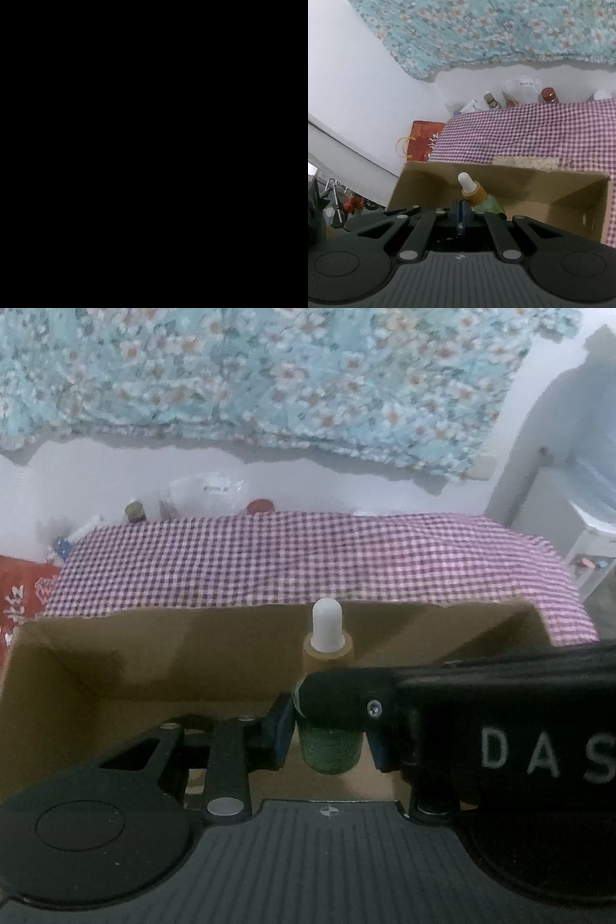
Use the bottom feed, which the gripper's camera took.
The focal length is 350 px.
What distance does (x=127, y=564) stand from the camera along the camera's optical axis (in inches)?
12.76

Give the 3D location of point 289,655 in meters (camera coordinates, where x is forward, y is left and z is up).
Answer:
(0.202, 0.011, -0.023)

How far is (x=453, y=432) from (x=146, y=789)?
33.22 inches

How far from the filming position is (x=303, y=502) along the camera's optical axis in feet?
2.837

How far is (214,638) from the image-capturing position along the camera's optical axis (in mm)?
182

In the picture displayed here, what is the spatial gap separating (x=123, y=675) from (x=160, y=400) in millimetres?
641

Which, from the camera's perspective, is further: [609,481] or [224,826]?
[609,481]

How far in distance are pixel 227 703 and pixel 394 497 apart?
0.766 m

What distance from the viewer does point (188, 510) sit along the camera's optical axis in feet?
2.796

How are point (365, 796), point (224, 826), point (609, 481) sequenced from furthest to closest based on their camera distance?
point (609, 481), point (365, 796), point (224, 826)

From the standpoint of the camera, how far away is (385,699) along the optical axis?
83mm

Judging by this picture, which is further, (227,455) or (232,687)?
(227,455)

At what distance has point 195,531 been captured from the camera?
0.351 metres

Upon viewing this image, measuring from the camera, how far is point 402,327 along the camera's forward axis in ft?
1.590

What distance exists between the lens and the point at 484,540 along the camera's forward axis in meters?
0.341

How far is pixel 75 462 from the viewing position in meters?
0.686

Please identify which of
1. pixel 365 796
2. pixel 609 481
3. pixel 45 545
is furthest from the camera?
pixel 45 545

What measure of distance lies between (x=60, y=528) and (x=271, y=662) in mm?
999

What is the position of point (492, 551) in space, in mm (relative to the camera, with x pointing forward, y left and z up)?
(332, -193, 69)

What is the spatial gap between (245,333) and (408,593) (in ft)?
1.879

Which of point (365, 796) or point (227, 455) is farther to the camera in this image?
point (227, 455)

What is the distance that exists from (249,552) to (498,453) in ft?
2.457

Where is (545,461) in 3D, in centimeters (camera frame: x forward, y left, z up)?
(70.9, -61.7, 41.4)
